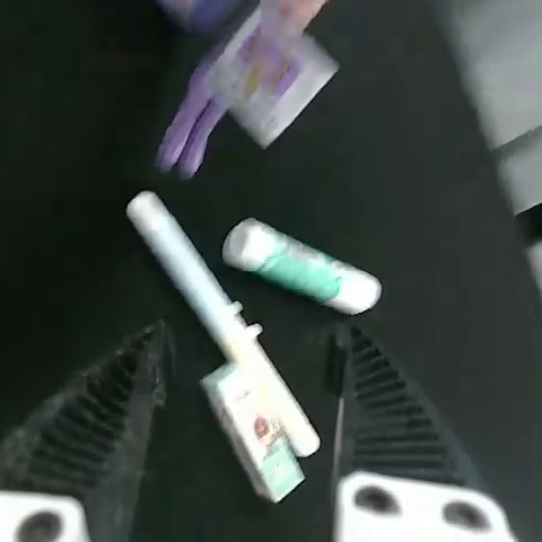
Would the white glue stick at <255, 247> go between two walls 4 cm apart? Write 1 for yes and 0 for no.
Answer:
1
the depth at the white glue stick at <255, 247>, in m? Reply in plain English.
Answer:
Relative to the camera, the white glue stick at <255, 247> sits at a depth of 0.235 m.
